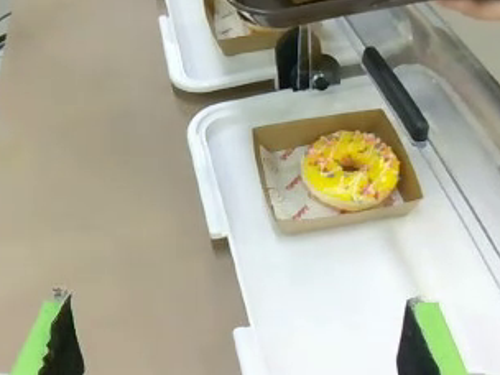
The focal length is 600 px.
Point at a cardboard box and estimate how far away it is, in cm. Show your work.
Location: (291, 135)
Opposite edges: (262, 182), (410, 158)
Span in the image = sqrt((410 - 262)^2 + (182 - 158)^2) = 150 px
Real span: about 14.9 cm
Distance = focal length * real span / span in the image = 600 * 14.9 / 150 = 59.6 cm
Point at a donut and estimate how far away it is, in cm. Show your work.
Location: (349, 171)
Opposite edges: (301, 171), (398, 171)
Span in the image = 398 - 301 = 97 px
Real span: about 9.4 cm
Distance = focal length * real span / span in the image = 600 * 9.4 / 97 = 58.1 cm
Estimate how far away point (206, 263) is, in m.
0.548
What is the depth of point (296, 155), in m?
0.615
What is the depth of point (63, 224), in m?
0.607
